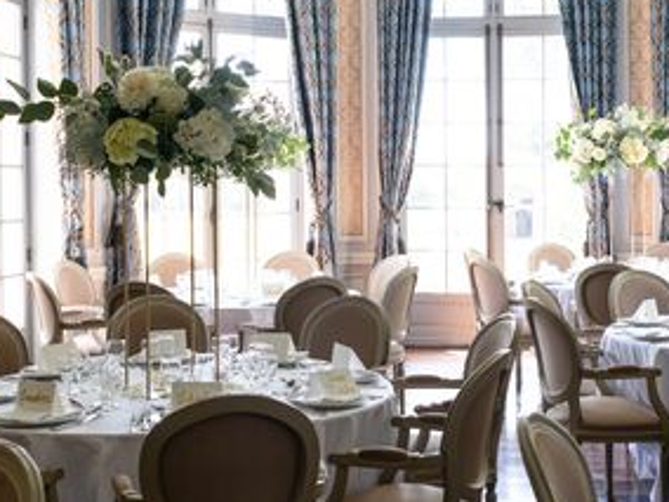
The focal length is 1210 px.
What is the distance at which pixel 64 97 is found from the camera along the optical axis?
3973 millimetres

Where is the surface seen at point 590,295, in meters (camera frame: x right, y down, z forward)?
(1.61, 0.28, 7.59)

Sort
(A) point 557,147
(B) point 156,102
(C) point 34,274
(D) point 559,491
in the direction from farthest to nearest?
1. (A) point 557,147
2. (C) point 34,274
3. (B) point 156,102
4. (D) point 559,491

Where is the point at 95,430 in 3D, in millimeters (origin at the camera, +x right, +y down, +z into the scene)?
(-744, 556, 3839)

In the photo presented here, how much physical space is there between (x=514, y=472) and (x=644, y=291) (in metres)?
1.36

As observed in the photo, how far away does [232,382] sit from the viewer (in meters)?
4.35

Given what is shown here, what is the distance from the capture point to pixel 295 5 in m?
9.66

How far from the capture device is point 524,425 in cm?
285

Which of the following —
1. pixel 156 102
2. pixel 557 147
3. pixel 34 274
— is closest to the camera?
pixel 156 102

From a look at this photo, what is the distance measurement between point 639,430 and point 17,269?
170 inches

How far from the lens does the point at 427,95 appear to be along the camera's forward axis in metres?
10.4

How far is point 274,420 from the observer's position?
3.21 metres

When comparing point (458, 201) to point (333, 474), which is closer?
point (333, 474)

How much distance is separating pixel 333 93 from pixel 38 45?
2602mm

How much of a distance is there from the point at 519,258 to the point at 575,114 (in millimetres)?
1334

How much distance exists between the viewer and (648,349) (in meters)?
5.41

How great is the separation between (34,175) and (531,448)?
5935 mm

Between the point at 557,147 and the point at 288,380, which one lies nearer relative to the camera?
the point at 288,380

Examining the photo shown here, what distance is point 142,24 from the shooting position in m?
8.74

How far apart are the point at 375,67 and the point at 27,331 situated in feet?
12.3

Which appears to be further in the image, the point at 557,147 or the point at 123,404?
the point at 557,147

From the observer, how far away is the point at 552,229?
33.9ft

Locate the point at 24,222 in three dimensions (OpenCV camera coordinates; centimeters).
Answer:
(-203, -19, 805)
